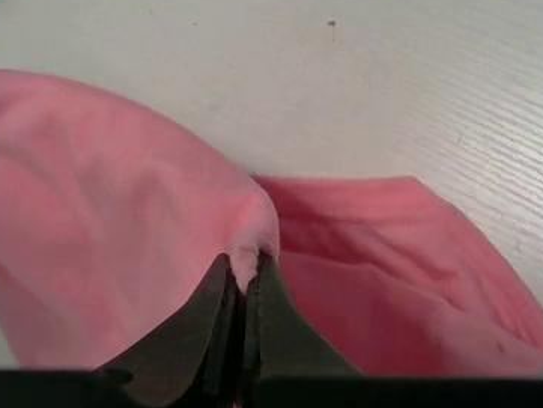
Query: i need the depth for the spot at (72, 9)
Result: approximately 39.6 cm
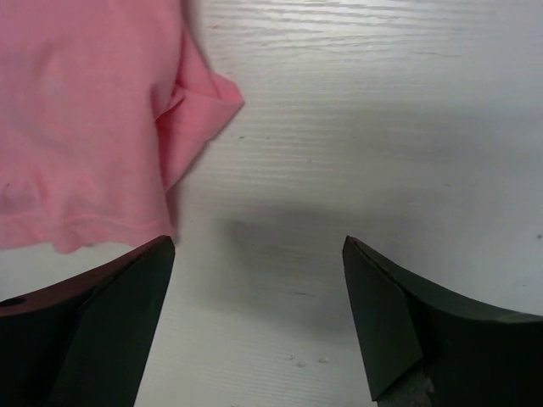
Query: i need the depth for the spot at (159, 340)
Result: approximately 23.8 cm
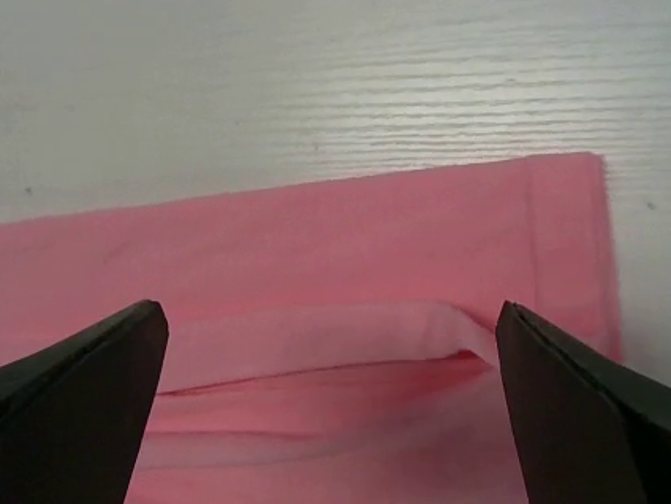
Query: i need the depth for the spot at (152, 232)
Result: approximately 28.5 cm
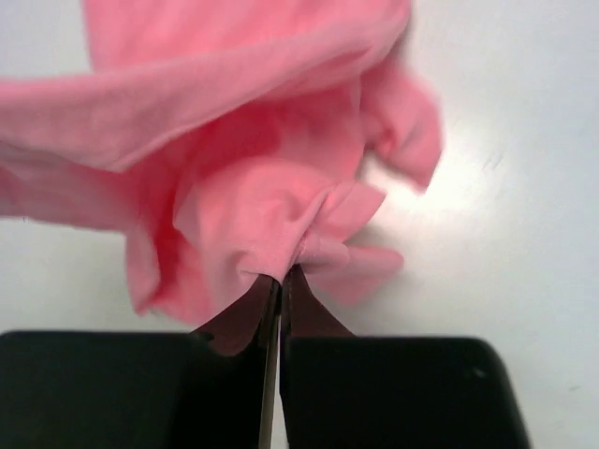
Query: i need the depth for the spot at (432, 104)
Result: approximately 26.0 cm
